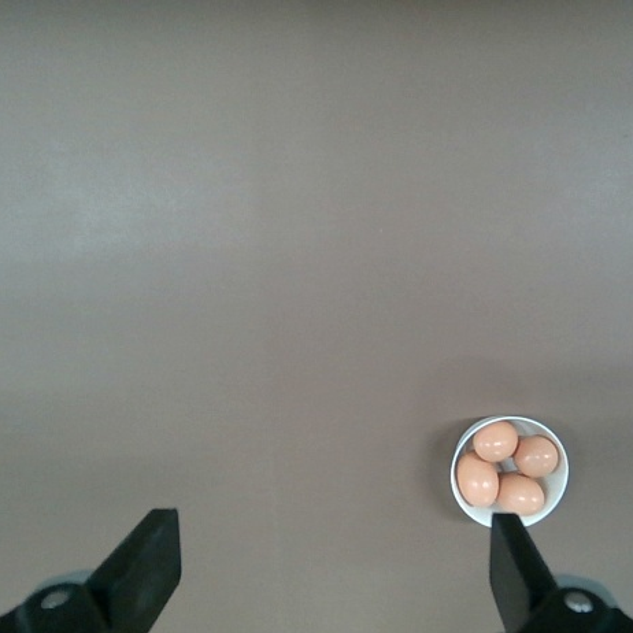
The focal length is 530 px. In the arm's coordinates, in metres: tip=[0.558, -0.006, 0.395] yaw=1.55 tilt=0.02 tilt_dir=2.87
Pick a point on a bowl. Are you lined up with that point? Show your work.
Bowl: at (478, 515)
Going straight down, the gripper lands at: (358, 352)
Error right in the image ≈ 0.119 m
Error up in the image ≈ -0.164 m
Image right, in the arm's axes = (cos(yaw), sin(yaw)) = (cos(1.55), sin(1.55)) = (0.021, 1.000)
Image up, in the arm's axes = (-sin(yaw), cos(yaw)) = (-1.000, 0.021)
Move = error right * image right + error up * image up = 0.119 * (0.021, 1.000) + (-0.164) * (-1.000, 0.021) = (0.166, 0.116) m
Target = tip + move = (0.558, -0.006) + (0.166, 0.116) = (0.724, 0.110) m
Distance to move = sqrt(0.166^2 + 0.116^2) = 0.203 m
Lined up (within 0.02 m)? 0.203 >= 0.02, so no
